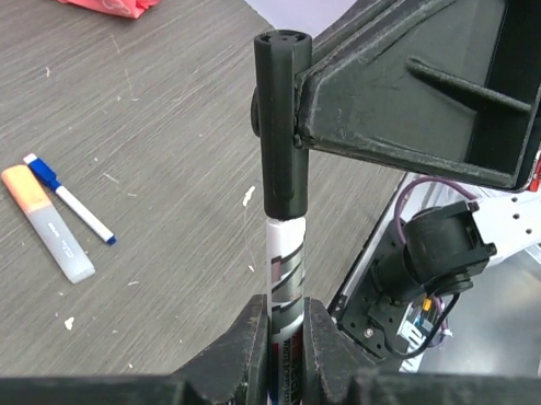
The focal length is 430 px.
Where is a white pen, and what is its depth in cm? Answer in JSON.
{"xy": [43, 172], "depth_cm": 39.1}
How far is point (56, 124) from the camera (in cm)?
42.9
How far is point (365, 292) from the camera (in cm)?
51.3
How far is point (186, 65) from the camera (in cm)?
54.1
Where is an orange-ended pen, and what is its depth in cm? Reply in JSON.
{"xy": [19, 178], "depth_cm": 37.4}
